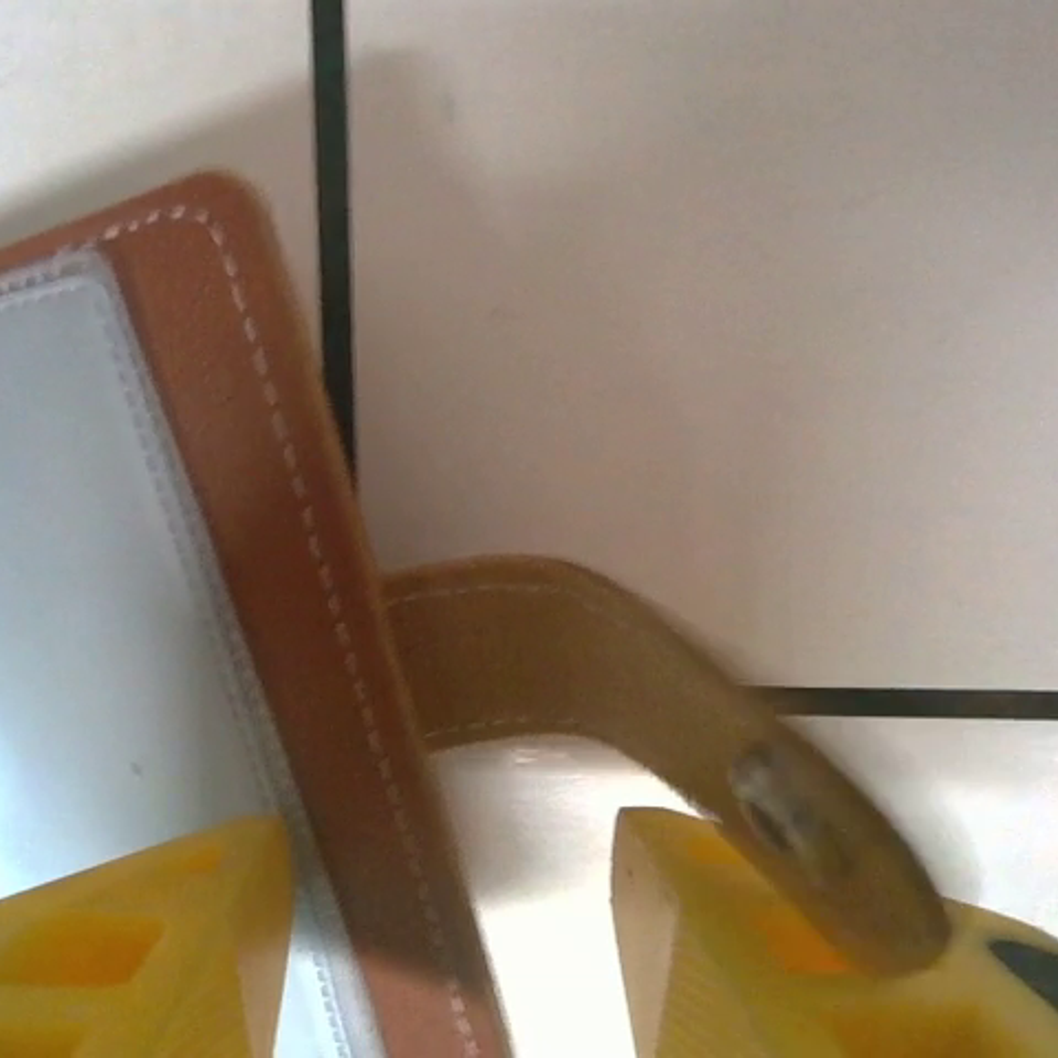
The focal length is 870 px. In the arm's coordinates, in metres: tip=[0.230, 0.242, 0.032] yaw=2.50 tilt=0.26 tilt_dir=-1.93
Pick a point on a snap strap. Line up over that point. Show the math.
Snap strap: at (653, 673)
Going straight down, the gripper lands at: (453, 833)
Gap right in the image ≈ 0.024 m
Gap up in the image ≈ 0.015 m
Image right, in the arm's axes = (cos(yaw), sin(yaw)) = (cos(2.50), sin(2.50)) = (-0.801, 0.598)
Image up, in the arm's axes = (-sin(yaw), cos(yaw)) = (-0.598, -0.801)
Move = gap right * image right + gap up * image up = 0.024 * (-0.801, 0.598) + 0.015 * (-0.598, -0.801) = (-0.028, 0.002) m
Goal = tip + move = (0.230, 0.242) + (-0.028, 0.002) = (0.202, 0.244) m
Distance to move = sqrt((-0.028)^2 + 0.002^2) = 0.028 m
Lined up before the move (within 0.02 m)? 0.028 >= 0.02, so no
